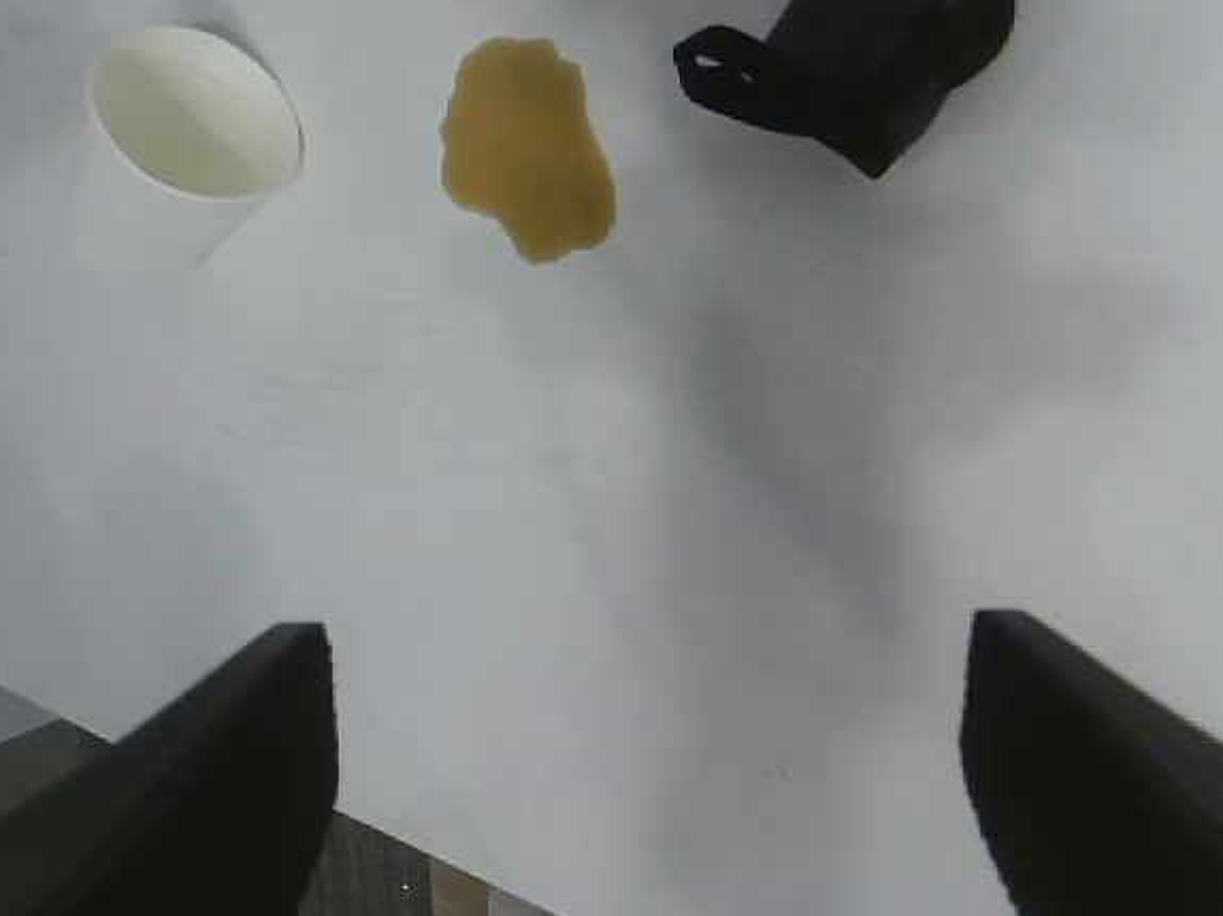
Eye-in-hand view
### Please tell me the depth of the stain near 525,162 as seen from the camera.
~33.9 cm

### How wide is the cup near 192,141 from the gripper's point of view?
~7.9 cm

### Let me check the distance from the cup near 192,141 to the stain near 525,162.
~16.0 cm

